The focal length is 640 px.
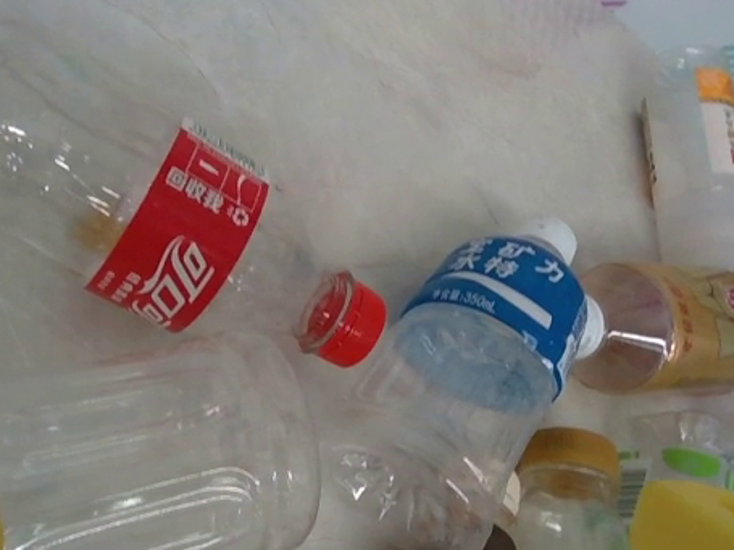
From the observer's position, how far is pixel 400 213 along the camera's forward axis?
303 mm

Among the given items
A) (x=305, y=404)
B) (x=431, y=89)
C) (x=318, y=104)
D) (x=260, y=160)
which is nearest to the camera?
(x=305, y=404)

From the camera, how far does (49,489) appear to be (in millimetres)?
180

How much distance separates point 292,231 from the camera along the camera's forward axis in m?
0.26

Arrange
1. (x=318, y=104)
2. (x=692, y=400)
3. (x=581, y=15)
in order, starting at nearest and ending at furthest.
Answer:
(x=318, y=104)
(x=692, y=400)
(x=581, y=15)

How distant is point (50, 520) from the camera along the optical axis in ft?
0.58

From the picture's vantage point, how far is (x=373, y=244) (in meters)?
0.29

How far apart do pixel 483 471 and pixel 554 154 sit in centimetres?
24.9

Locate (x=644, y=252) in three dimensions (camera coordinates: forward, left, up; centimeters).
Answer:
(42.6, -17.9, 1.5)

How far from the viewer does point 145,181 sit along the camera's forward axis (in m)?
0.16

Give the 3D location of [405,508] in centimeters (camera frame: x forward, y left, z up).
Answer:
(21.4, -1.3, -7.9)

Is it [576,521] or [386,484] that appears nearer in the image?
[386,484]

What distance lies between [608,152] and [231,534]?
353 millimetres

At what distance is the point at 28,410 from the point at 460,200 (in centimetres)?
22.6

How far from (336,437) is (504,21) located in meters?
0.30

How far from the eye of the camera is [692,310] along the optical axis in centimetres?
30.5

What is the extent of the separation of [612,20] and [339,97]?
30.8cm

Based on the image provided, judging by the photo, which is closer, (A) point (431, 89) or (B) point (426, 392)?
(B) point (426, 392)

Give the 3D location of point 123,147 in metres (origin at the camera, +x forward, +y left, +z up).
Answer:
(0.165, 0.066, 0.034)

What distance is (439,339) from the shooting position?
9.11 inches

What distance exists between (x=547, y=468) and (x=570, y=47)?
30.9 cm

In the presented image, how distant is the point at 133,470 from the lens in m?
0.20

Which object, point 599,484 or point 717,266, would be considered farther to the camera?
point 717,266
